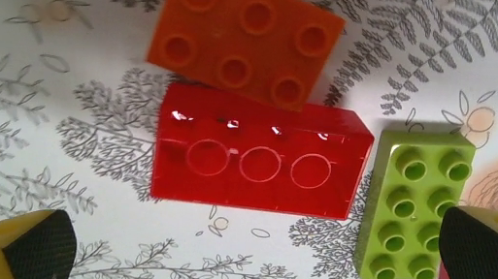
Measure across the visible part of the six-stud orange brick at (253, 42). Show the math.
True size ≈ 4.7 cm
Endpoints: (164, 4), (320, 70)
Apparent size = √((320 − 164)² + (70 − 4)²) = 169 px
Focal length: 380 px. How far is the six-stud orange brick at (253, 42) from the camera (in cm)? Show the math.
Depth = focal length × true size / apparent size = 380 × 4.7 / 169 = 10.6 cm
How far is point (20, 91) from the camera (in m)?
0.126
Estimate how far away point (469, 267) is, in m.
0.082
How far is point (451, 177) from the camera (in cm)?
13.2
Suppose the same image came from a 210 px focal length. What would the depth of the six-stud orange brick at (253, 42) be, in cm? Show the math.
Depth = focal length × true size / apparent size = 210 × 4.7 / 169 = 5.8 cm
